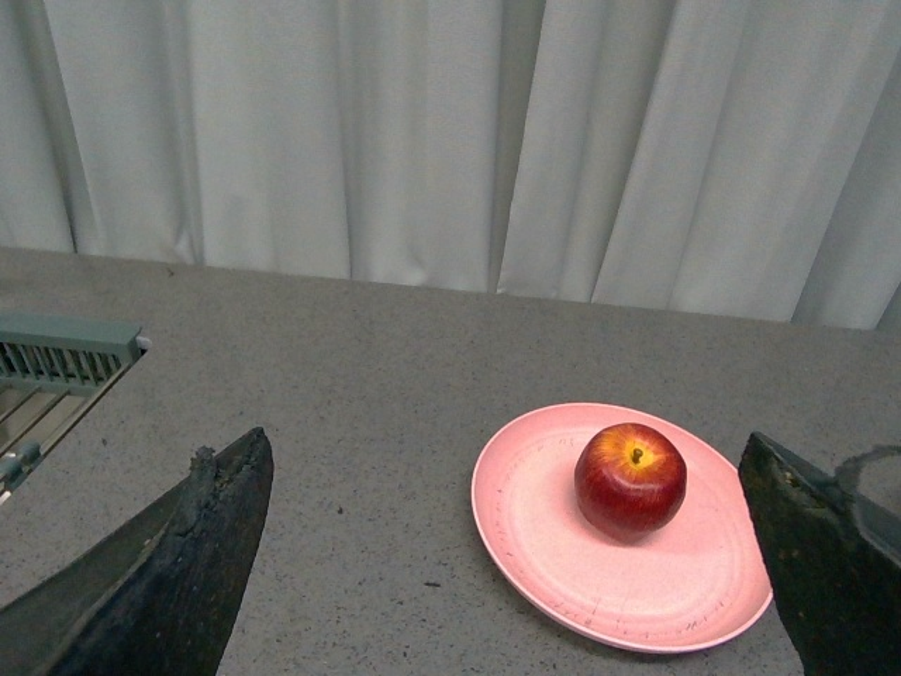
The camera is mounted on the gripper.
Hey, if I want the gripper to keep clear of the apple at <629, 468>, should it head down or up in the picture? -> up
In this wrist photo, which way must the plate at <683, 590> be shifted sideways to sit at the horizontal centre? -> left
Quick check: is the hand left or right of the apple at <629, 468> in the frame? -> left
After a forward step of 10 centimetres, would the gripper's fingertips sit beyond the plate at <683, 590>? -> no
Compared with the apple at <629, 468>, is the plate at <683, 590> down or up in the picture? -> down
